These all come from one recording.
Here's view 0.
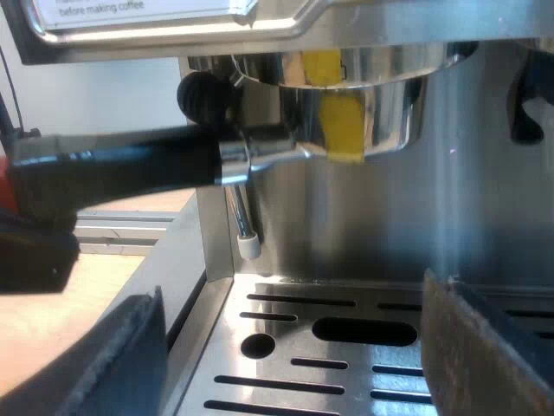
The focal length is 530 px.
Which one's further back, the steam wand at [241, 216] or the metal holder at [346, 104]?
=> steam wand
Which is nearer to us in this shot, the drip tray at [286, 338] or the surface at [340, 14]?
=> surface at [340, 14]
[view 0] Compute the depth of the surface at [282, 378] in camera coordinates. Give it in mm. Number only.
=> 267
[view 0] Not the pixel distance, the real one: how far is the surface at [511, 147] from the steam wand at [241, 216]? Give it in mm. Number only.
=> 152
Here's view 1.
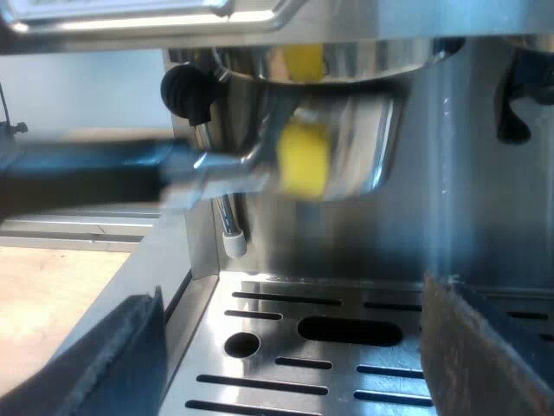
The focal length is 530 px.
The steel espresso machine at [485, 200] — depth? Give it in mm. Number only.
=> 282
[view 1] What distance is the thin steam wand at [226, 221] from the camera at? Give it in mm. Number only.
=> 312
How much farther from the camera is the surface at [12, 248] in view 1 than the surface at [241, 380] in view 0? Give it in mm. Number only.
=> 231
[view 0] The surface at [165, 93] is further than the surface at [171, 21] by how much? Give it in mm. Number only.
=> 589
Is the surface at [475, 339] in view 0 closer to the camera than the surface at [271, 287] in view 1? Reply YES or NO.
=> YES
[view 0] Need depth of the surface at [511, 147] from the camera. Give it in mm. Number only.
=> 271
